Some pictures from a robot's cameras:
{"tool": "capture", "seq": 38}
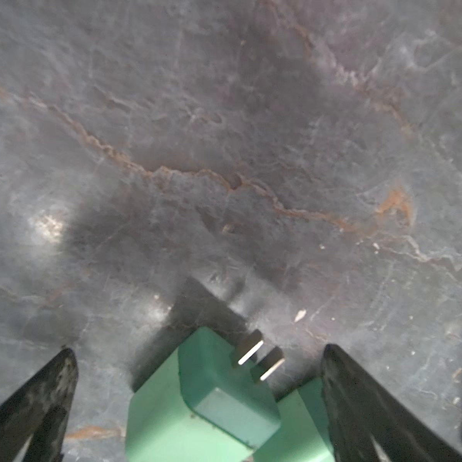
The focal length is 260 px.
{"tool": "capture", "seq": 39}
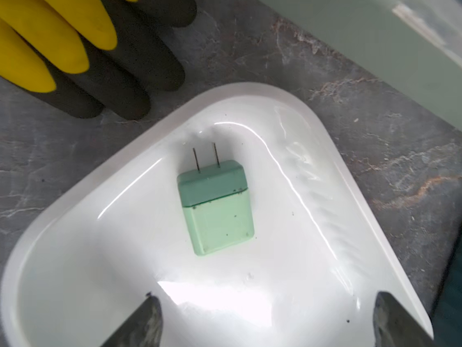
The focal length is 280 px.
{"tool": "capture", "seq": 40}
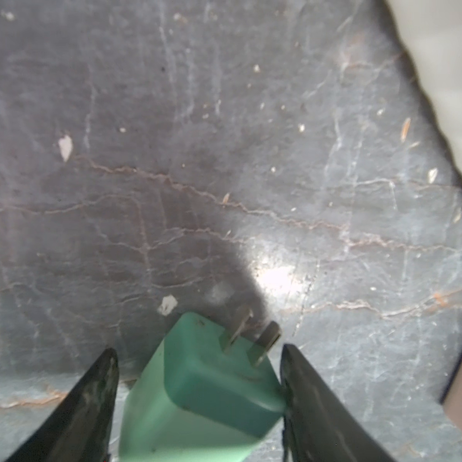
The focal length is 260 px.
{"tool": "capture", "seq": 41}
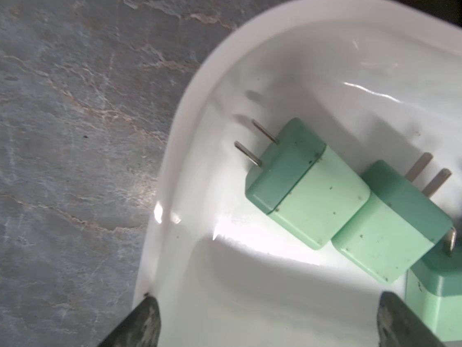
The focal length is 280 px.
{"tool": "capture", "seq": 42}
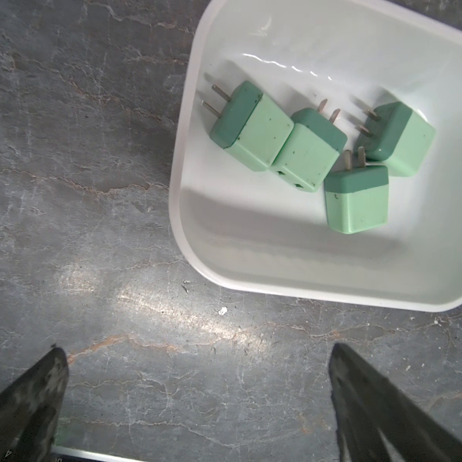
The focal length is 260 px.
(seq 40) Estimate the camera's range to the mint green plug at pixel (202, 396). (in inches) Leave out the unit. 2.9
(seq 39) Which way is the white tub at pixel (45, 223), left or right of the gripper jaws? left
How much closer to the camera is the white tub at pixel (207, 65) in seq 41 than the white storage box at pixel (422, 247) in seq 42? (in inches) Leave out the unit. 6.2
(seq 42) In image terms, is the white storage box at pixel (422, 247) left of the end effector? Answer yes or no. no
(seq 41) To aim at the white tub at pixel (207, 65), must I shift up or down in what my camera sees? up
